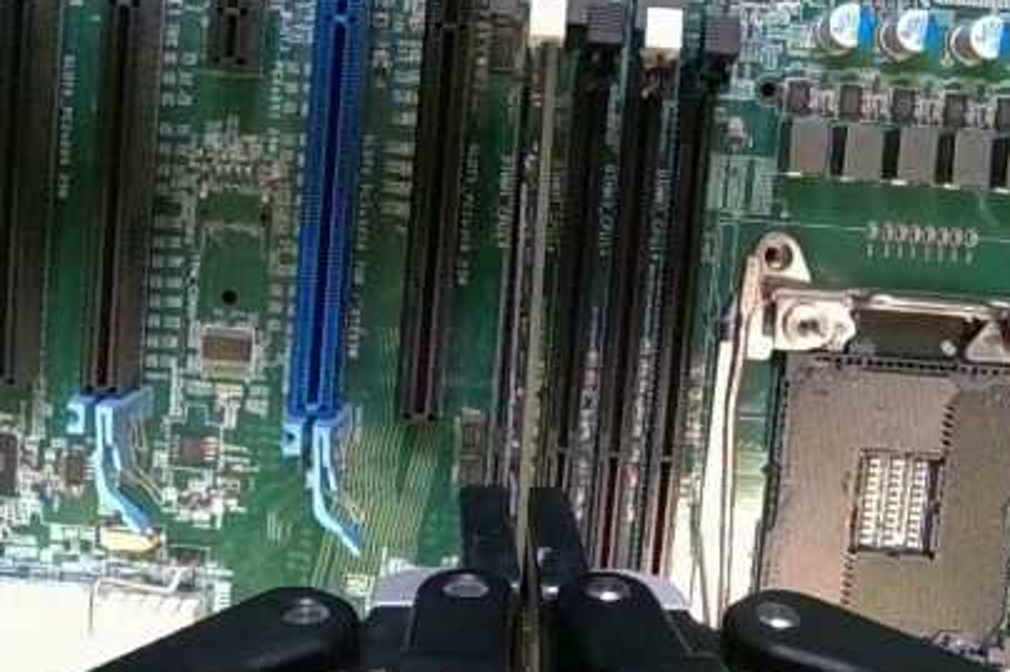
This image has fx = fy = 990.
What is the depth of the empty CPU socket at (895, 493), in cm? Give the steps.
True span ≈ 4.7 cm
Opposite edges: (777, 479), (1008, 507)
Apparent span = √((1008 - 777)² + (507 - 479)²) = 233 px
Distance = focal length × true span / apparent span = 990 × 4.7 / 233 = 20.0 cm
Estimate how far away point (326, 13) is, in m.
0.185
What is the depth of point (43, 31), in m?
0.190
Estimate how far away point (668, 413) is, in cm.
19.3
